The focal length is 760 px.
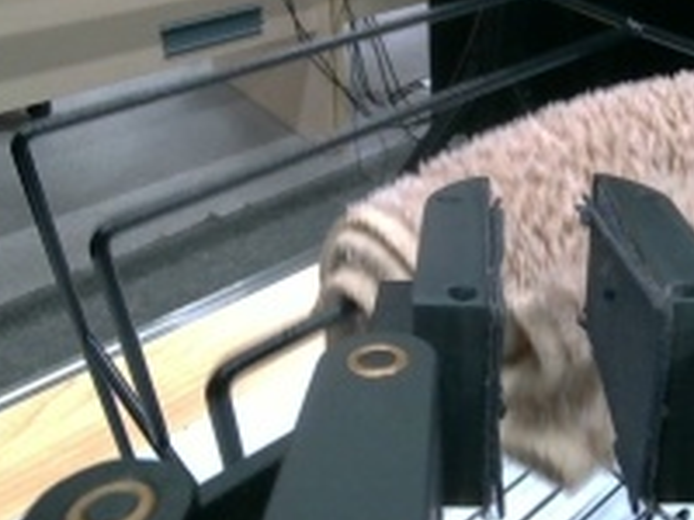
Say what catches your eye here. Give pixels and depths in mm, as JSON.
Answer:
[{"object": "towel", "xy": [629, 154], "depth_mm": 181}]

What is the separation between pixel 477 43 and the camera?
144.4cm

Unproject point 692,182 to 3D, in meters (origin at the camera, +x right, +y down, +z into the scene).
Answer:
(0.086, -0.019, 0.177)

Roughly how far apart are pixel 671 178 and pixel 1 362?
1.359 m

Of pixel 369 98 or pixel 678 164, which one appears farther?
pixel 369 98

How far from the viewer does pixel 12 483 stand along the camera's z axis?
46.1 cm

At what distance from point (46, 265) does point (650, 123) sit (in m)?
1.503

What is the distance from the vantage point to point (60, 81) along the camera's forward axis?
54.93 inches

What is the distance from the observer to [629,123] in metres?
0.186

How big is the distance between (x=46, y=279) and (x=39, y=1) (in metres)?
0.512

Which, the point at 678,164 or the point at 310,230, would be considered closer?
the point at 678,164

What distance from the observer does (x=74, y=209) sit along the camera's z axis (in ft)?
5.519

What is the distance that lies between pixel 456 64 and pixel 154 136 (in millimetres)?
800

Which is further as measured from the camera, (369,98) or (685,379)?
(369,98)

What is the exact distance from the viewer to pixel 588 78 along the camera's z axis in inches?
56.81

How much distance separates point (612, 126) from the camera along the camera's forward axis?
7.30 inches

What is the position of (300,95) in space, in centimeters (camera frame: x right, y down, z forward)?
(-10.9, -40.3, 184.5)

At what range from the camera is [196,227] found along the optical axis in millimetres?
1631
